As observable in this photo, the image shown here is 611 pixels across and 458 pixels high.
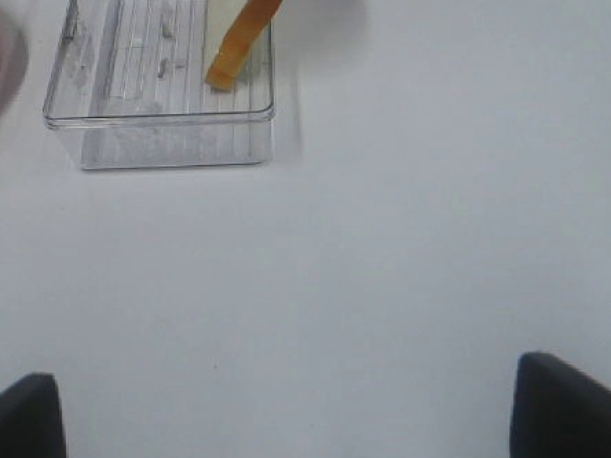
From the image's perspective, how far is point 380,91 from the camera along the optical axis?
1.536 ft

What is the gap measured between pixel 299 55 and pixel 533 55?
0.162 m

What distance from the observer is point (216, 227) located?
40.3cm

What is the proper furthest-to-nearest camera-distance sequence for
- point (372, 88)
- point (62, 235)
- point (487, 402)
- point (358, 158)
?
point (372, 88) → point (358, 158) → point (62, 235) → point (487, 402)

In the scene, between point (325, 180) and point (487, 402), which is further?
point (325, 180)

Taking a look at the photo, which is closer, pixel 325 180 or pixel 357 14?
pixel 325 180

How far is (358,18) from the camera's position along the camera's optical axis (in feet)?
1.680

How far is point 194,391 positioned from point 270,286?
71mm

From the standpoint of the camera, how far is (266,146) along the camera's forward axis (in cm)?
42.3

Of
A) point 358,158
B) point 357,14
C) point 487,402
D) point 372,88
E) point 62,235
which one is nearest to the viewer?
point 487,402

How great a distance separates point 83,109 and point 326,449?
27.3 cm

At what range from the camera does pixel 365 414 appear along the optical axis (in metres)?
0.339

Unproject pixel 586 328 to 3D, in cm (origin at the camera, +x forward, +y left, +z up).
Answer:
(36.8, -14.6, -5.2)

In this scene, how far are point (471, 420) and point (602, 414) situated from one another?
10.06 inches

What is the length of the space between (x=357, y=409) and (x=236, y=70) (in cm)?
23.1

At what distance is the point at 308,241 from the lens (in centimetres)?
39.8

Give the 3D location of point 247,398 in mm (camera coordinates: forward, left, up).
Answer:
(343, 29, -85)

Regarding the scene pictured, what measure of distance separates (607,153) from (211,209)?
0.247 metres

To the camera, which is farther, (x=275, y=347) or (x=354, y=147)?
(x=354, y=147)

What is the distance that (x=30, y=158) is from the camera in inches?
17.03

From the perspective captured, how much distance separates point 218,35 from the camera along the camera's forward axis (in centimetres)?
44.8

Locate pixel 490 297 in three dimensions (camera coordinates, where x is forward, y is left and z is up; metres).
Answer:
(0.378, -0.100, -0.037)

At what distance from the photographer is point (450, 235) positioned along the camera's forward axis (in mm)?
401
